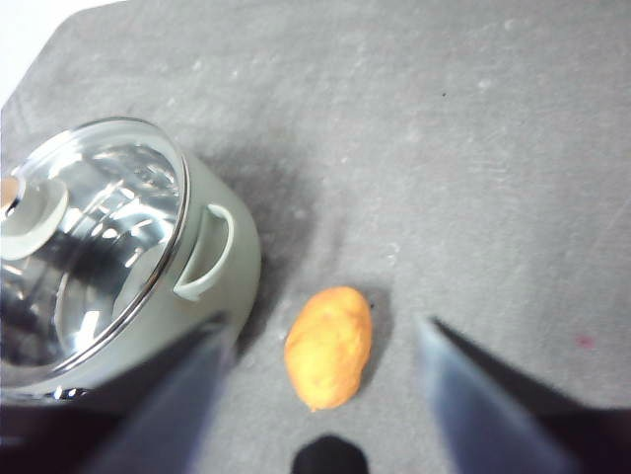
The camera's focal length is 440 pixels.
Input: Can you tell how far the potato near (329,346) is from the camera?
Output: 12.8 inches, roughly.
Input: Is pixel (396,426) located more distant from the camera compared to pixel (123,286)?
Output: no
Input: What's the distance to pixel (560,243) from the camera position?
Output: Somewhere near 13.9 inches.
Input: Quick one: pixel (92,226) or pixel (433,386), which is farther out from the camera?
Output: Probably pixel (92,226).
